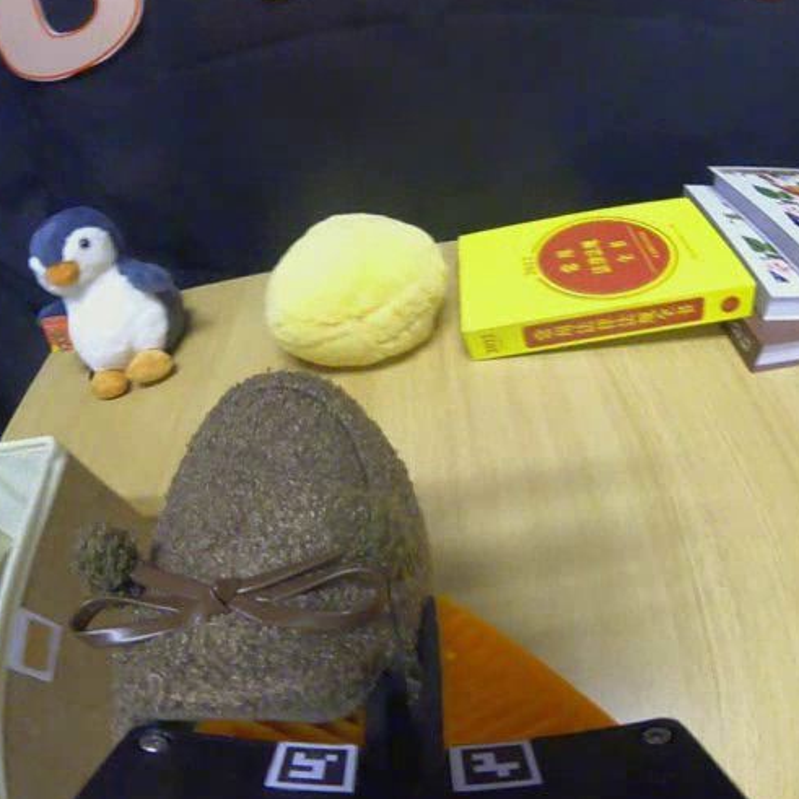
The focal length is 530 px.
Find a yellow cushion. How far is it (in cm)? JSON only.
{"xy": [355, 290], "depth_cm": 43.2}
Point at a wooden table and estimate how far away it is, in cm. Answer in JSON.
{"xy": [734, 544], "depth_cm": 29.9}
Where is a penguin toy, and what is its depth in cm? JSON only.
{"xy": [104, 298], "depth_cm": 48.4}
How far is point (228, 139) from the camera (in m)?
0.589
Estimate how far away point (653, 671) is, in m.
0.255
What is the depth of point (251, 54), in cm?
49.4
